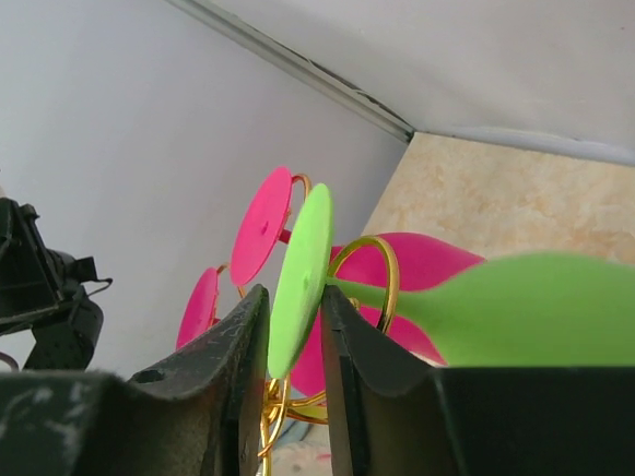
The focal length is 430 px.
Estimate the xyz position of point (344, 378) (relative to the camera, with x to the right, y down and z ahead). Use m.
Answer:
(0.005, 0.028, 0.086)

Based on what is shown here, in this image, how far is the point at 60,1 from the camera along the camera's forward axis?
2.059 feet

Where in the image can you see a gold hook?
(384, 265)

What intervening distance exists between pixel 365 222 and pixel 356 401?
0.842 metres

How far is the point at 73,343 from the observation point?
0.442m

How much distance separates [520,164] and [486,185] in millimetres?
53

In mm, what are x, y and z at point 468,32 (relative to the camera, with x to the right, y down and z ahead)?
(138, -189, 390)

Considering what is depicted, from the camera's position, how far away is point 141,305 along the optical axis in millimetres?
819

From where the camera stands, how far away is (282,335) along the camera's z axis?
0.157 metres

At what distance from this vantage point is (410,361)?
0.081m

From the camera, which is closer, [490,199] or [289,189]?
[289,189]

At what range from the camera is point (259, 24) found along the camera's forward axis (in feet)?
2.209

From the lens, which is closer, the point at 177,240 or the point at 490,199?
the point at 490,199

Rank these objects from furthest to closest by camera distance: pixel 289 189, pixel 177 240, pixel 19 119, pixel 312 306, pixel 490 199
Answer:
pixel 177 240
pixel 19 119
pixel 490 199
pixel 289 189
pixel 312 306

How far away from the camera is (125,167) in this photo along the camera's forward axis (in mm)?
731

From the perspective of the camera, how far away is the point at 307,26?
580 millimetres

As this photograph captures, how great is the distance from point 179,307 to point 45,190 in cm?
31.9

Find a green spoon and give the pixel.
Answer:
[538,311]

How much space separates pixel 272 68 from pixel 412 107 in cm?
25.5
